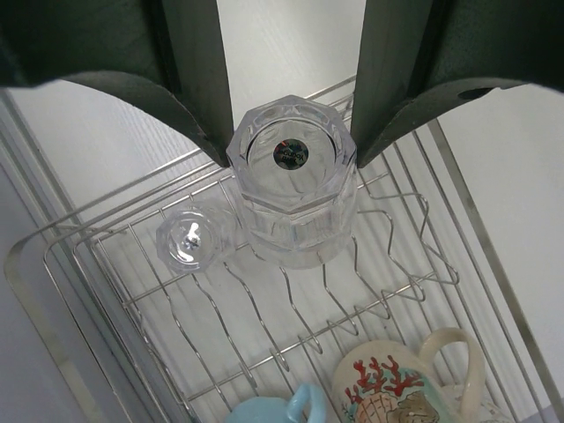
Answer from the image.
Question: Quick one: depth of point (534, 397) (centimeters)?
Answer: Approximately 37.2 cm.

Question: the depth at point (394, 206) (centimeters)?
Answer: Approximately 35.1 cm.

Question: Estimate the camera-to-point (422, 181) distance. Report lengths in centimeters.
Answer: Approximately 35.2 cm.

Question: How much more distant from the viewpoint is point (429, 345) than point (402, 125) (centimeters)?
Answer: Approximately 21.7 cm.

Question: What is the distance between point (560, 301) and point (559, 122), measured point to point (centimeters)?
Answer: Approximately 19.3 cm.

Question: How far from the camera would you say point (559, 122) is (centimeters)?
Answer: Approximately 35.9 cm.

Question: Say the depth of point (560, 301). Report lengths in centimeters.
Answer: Approximately 37.0 cm.

